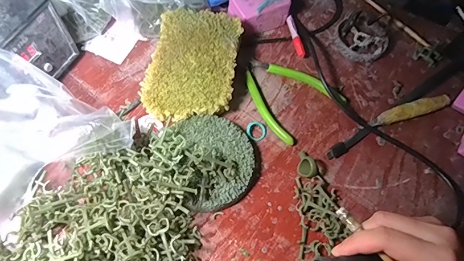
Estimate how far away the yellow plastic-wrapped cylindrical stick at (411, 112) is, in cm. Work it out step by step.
Edges: (372, 123), (450, 100)
Actual size ≈ 9.8 cm
Size in the image = √((450 − 372)² + (123 − 100)²) = 81 px
Focal length ≈ 340 px
Depth = focal length × actual size / size in the image = 340 × 9.8 / 81 = 41.1 cm
